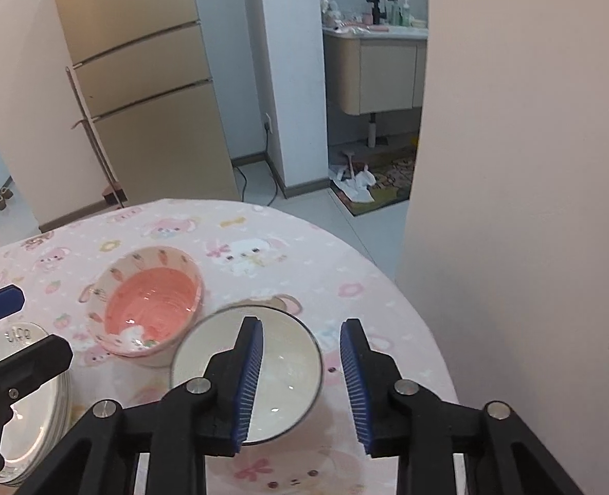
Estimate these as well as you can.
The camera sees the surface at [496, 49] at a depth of 22.2 cm.
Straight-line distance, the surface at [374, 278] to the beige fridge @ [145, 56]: 112.5 cm.
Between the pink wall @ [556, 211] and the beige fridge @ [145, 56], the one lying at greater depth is the beige fridge.
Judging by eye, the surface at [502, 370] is 34.0 cm from the camera.
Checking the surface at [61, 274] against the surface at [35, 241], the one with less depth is the surface at [61, 274].
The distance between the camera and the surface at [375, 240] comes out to 140.0 cm.
